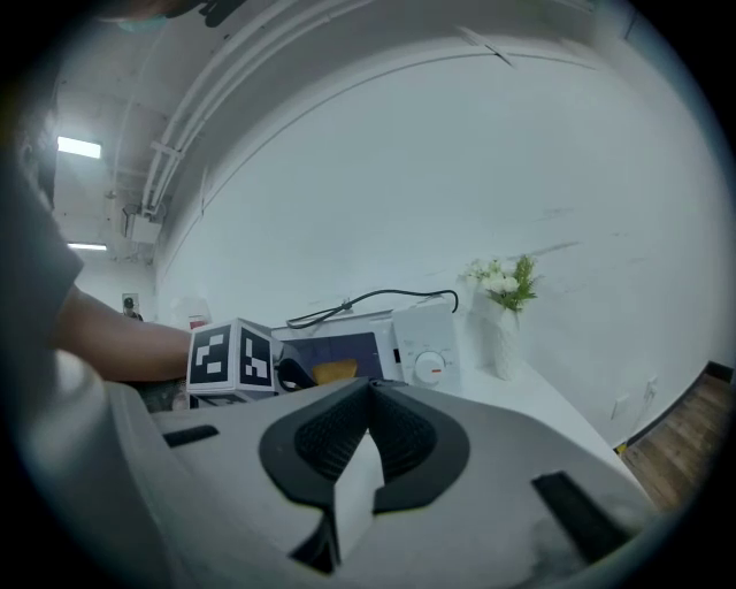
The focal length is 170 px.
**Question:** Identify whichever of the spot at (234, 170) and the spot at (420, 282) lies farther from the camera.
**Answer:** spot at (234, 170)

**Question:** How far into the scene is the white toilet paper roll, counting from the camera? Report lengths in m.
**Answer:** white toilet paper roll not visible

**Question:** depth check: the spot at (449, 230) vs the microwave, which is farther
**Answer:** spot at (449, 230)

**Question:** distance from camera to the spot at (457, 380)? Report lengths in m.
**Answer:** 0.203

